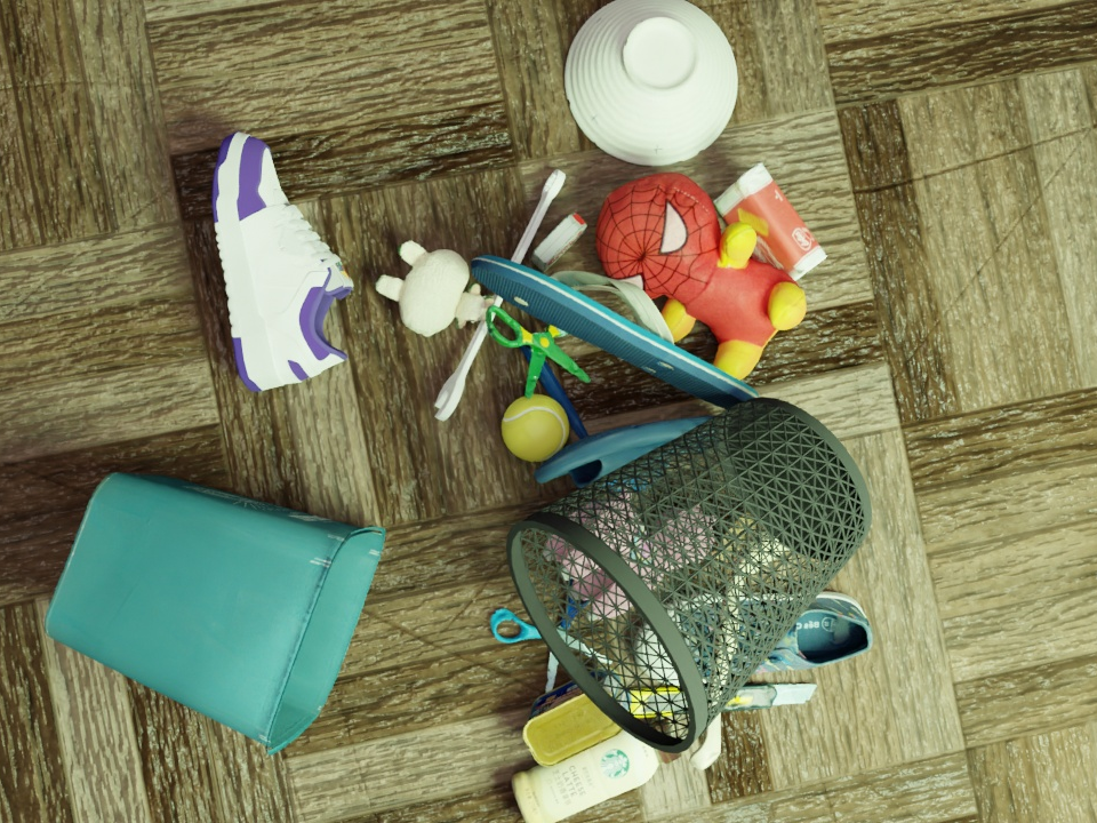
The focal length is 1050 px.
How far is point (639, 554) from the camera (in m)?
0.966
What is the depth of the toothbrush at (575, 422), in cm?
103.8
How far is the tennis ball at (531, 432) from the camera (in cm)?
101.1
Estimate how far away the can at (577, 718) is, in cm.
99.6
